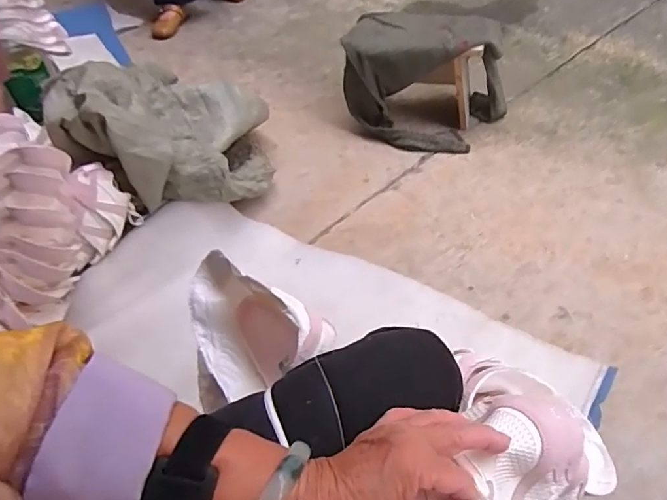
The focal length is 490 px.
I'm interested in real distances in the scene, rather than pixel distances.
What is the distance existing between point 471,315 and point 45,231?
2.580 ft

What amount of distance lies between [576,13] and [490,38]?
906 mm

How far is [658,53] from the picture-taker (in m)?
1.571

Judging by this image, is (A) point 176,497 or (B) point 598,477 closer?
(A) point 176,497

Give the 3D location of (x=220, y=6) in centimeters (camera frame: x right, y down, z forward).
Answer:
(-43.4, -95.6, 212.4)

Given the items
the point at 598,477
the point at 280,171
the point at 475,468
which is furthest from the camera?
the point at 280,171

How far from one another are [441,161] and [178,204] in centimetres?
65.1

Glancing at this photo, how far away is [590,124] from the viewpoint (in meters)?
1.352

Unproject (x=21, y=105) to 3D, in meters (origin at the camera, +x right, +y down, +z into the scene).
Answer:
(-0.774, -0.358, 1.395)

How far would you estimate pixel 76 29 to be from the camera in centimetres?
201.3

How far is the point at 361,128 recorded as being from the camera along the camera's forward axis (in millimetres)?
1392

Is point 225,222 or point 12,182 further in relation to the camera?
point 225,222

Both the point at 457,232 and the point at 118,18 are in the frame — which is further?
the point at 118,18

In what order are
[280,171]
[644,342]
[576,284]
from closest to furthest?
1. [644,342]
2. [576,284]
3. [280,171]

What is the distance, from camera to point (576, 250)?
3.366ft

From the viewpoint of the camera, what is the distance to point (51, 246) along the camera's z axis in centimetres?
96.7

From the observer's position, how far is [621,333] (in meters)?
0.866

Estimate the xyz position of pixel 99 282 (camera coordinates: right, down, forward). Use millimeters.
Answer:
(-483, 73, 1108)

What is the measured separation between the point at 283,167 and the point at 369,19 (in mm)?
448

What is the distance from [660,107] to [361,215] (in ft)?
3.151

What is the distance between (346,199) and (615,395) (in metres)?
0.736

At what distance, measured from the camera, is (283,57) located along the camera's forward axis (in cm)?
180.4

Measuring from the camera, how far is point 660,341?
2.783ft
